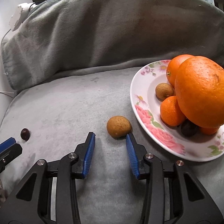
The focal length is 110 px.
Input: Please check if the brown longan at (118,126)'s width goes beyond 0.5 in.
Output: Yes
